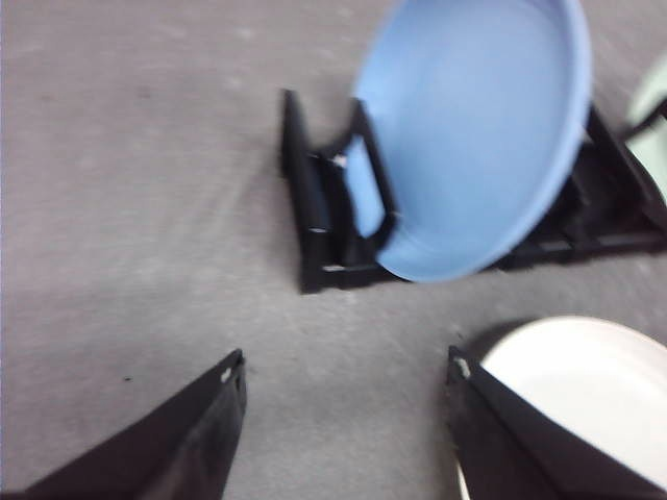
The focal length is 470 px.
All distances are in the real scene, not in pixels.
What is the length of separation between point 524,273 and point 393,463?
0.18m

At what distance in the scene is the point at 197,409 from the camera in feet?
0.30

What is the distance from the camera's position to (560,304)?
36.8cm

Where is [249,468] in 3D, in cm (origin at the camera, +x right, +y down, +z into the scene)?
(-5.6, 12.6, 27.3)

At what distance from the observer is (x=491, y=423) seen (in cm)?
9.1

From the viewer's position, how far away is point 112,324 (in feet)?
0.99

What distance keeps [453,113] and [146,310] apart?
24.2 cm

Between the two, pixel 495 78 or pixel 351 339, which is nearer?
pixel 495 78

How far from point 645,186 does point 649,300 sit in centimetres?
10.5

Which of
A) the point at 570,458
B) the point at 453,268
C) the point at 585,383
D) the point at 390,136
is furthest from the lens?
the point at 390,136

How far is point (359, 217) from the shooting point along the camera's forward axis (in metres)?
0.35

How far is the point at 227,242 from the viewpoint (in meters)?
0.35

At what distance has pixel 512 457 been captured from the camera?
0.08 meters

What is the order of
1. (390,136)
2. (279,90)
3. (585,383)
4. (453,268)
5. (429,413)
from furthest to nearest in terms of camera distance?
(279,90) → (390,136) → (585,383) → (429,413) → (453,268)

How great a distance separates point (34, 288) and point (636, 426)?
409mm

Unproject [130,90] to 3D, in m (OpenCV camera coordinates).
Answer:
(-0.188, -0.139, 0.414)

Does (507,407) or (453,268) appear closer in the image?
(507,407)

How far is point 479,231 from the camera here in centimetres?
27.9

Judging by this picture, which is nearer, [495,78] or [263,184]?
[495,78]

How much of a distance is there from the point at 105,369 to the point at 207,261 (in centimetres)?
9.3

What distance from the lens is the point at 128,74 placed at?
424mm

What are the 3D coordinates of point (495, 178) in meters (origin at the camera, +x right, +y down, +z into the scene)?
(0.088, -0.042, 0.281)

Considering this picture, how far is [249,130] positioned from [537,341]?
28.5 centimetres
